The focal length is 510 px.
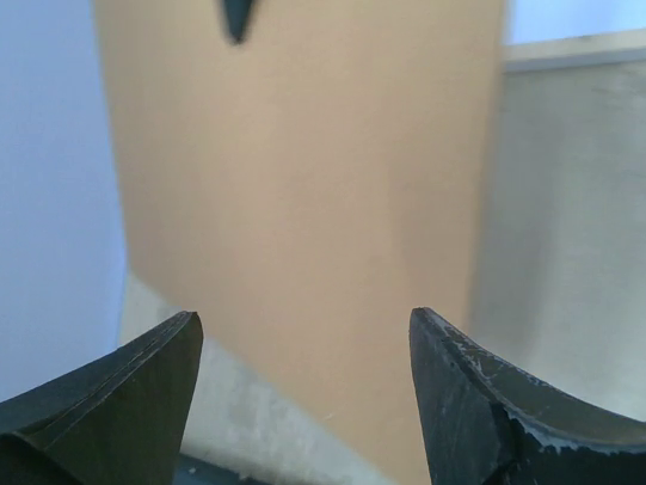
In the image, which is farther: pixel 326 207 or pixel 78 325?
pixel 78 325

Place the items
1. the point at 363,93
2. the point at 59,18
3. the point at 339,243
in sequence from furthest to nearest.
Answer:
the point at 59,18, the point at 339,243, the point at 363,93

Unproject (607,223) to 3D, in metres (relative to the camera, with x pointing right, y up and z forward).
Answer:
(0.211, 0.014, 0.375)

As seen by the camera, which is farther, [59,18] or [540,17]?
[59,18]

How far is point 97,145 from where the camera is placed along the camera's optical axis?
2.243 ft

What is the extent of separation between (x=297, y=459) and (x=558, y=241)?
1.048 ft

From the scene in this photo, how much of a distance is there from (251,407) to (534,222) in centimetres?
34.2

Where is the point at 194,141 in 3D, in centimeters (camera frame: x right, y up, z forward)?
(-9.3, 7.3, 37.3)

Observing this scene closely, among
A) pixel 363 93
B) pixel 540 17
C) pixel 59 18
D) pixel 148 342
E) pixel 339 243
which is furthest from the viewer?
pixel 59 18

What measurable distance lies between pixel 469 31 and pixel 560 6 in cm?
27.7

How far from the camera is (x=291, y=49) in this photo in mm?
270

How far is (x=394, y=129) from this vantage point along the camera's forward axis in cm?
23.2

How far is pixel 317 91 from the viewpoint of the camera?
264 millimetres

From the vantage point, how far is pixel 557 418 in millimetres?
72

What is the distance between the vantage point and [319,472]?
494 millimetres

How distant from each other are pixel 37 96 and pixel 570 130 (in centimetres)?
59.1

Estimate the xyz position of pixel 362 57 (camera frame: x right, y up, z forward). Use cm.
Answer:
(1.8, 8.5, 23.6)

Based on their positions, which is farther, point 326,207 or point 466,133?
point 326,207

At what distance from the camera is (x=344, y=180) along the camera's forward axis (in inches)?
10.41

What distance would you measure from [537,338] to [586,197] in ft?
0.374

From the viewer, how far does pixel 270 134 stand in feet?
0.992

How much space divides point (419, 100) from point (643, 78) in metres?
0.257

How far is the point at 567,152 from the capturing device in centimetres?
39.6
